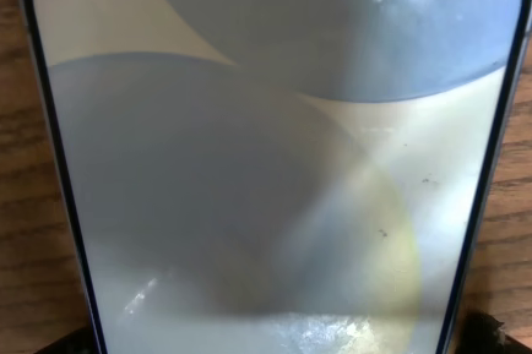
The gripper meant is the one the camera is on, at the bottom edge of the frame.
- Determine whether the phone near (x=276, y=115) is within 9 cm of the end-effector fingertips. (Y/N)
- Y
